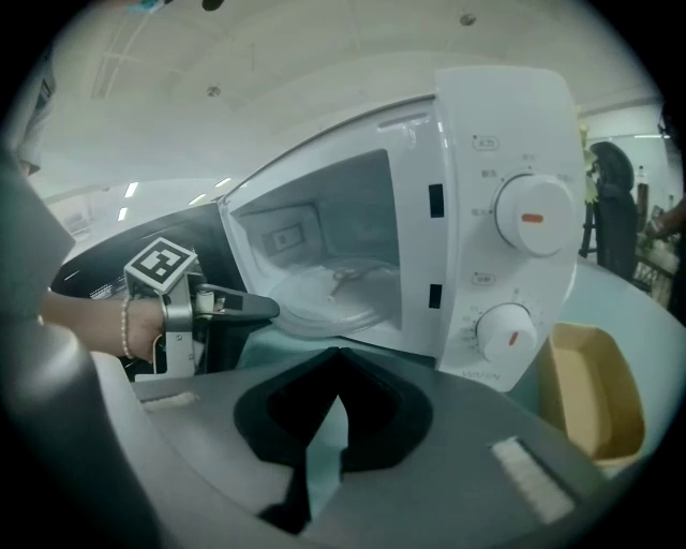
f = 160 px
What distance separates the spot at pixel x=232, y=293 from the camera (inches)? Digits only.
6.7

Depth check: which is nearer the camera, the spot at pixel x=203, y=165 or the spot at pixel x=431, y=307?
spot at pixel x=431, y=307

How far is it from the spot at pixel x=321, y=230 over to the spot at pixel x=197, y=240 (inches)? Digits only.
12.5

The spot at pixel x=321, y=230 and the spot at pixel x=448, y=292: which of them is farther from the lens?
spot at pixel x=321, y=230

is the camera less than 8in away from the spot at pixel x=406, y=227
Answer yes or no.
Yes.

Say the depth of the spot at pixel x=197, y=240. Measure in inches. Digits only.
9.0

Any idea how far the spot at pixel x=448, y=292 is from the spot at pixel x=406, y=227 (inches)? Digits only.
2.4

